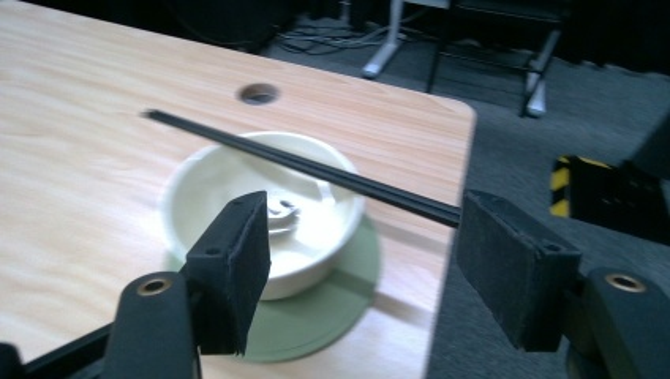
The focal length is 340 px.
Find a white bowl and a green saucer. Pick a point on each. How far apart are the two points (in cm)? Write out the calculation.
White bowl: at (222, 172), depth ≈ 24.9 cm
Green saucer: at (301, 321), depth ≈ 22.8 cm
Offset in the image plane ≈ 11.6 cm
Depth offset = 24.9 − 22.8 = 2.1 cm
Total distance = √(offset in the image plane² + depth offset²) = √(11.6² + 2.1²) = 11.8 cm
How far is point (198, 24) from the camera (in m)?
1.516
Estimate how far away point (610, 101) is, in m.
1.626
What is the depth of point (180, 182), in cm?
22.2
